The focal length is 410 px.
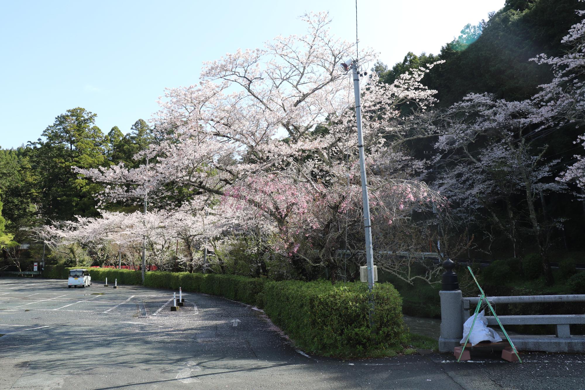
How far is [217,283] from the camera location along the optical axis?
2581cm

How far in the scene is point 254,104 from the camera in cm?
1575

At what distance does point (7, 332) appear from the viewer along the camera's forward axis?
1255cm

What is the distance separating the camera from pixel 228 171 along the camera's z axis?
1455cm

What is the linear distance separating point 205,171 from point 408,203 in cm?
812

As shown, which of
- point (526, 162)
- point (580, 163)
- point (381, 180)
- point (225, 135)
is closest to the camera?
point (381, 180)

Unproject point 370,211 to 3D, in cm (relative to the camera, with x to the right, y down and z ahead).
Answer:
(232, 48, 1226)

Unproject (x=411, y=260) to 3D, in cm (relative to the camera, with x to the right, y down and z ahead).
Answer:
(392, 215, 1358)

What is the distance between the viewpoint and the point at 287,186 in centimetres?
1340

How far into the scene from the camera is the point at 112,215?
36188 mm

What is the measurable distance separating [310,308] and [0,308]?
1757 centimetres

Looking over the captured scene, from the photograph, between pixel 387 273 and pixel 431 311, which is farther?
pixel 387 273

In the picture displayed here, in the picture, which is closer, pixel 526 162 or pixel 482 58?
pixel 526 162

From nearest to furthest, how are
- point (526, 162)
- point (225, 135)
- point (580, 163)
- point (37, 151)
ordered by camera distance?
1. point (225, 135)
2. point (580, 163)
3. point (526, 162)
4. point (37, 151)

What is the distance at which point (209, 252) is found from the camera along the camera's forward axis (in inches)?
1249

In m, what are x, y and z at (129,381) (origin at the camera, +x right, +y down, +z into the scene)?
(-2.81, 3.21, 7.09)

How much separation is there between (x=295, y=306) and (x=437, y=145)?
22.1 metres

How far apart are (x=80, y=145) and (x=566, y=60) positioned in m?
53.0

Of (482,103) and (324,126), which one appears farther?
(482,103)

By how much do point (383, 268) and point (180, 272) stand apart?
2234cm

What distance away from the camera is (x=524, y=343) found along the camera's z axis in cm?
782

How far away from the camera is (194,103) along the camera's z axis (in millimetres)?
14547

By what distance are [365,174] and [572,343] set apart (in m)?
5.16
